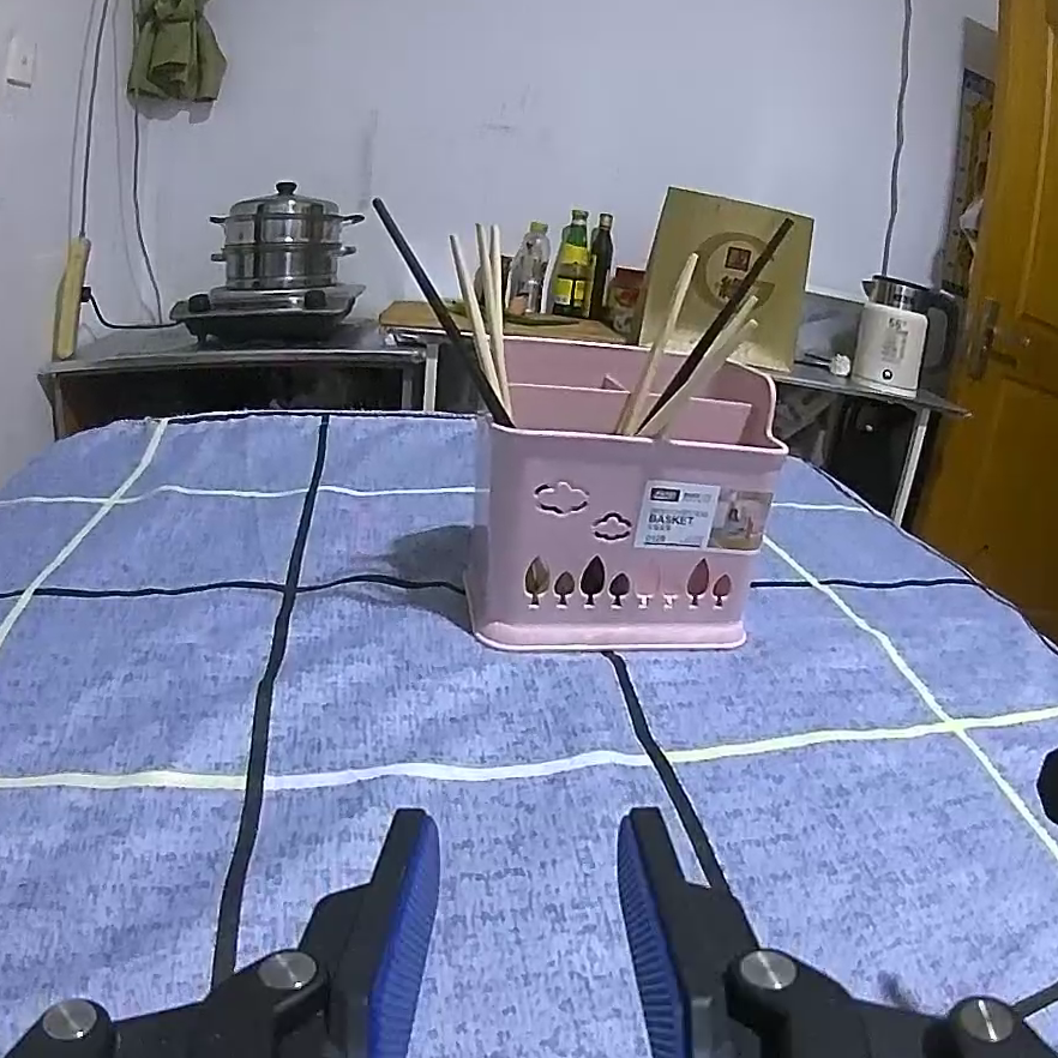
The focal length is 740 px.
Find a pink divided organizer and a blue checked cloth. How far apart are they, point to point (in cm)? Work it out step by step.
Pink divided organizer: pixel (605, 540), depth ≈ 34.8 cm
Blue checked cloth: pixel (5, 816), depth ≈ 22.1 cm
Gap across the image ≈ 26.1 cm
Depth gap = 34.8 − 22.1 = 12.7 cm
Distance = √(gap across the image² + depth gap²) = √(26.1² + 12.7²) = 29.0 cm
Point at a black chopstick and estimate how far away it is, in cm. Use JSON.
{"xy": [492, 398], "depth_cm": 31.8}
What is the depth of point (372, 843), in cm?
24.4
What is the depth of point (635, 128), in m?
1.40
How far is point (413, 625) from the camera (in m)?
0.37
